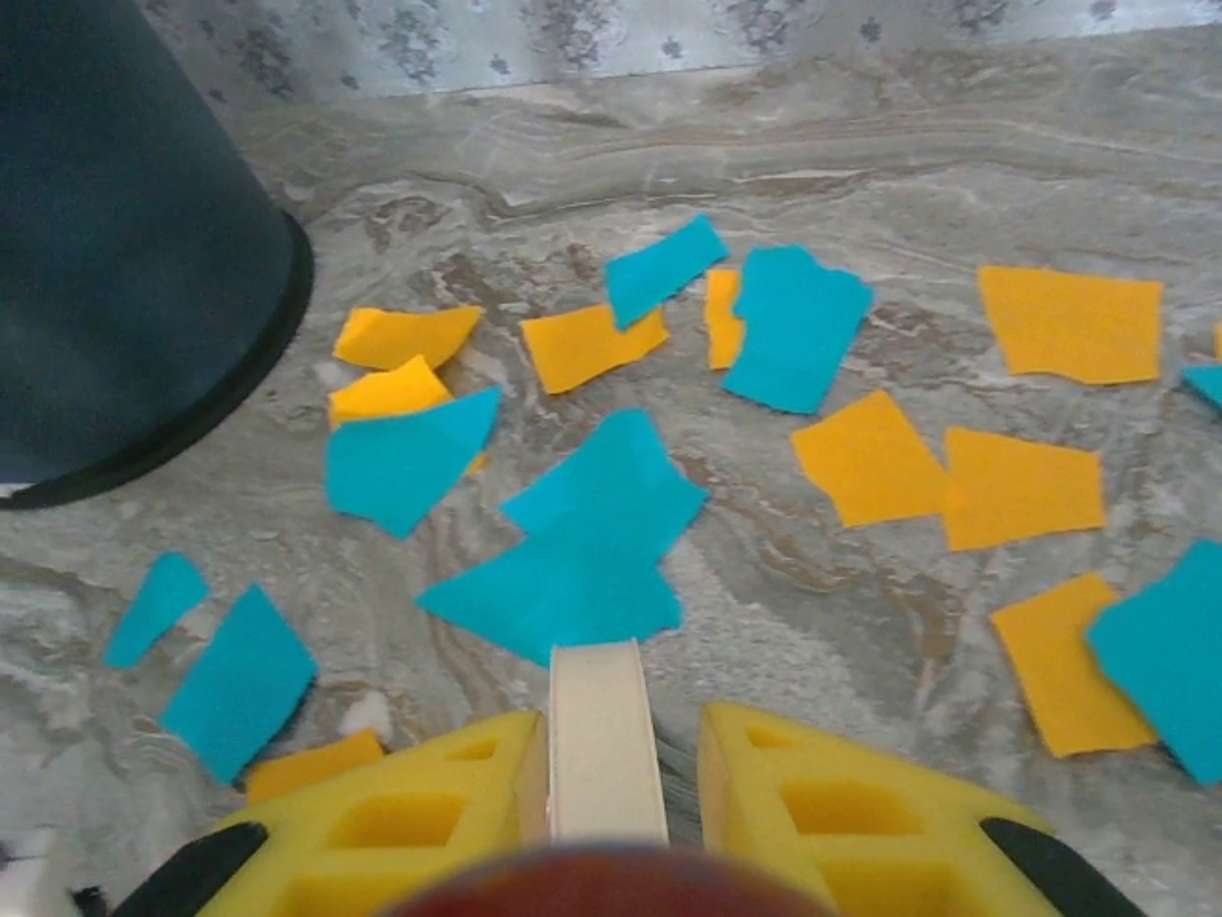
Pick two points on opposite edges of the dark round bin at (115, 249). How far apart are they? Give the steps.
True span ~ 19.9 cm
Edges: (157, 37), (157, 467)
Apparent span = 467 - 37 = 430 px
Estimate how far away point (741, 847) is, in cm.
6.6
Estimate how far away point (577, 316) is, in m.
0.362
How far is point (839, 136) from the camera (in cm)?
39.8
